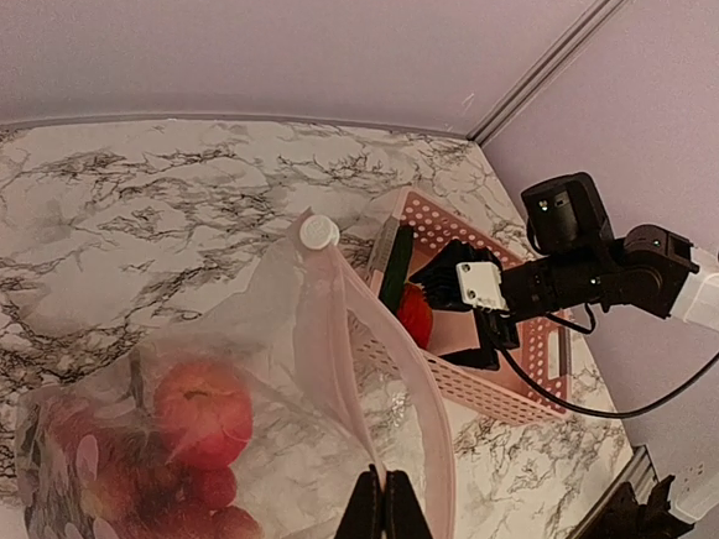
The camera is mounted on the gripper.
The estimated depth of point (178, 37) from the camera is 418 millimeters.
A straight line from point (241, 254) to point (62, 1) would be 356 millimeters long.
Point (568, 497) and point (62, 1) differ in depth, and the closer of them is point (62, 1).
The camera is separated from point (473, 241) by 546 millimeters.
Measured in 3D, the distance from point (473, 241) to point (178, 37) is 461 millimeters.
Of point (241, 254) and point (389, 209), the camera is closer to point (241, 254).
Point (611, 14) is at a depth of 567 millimeters.
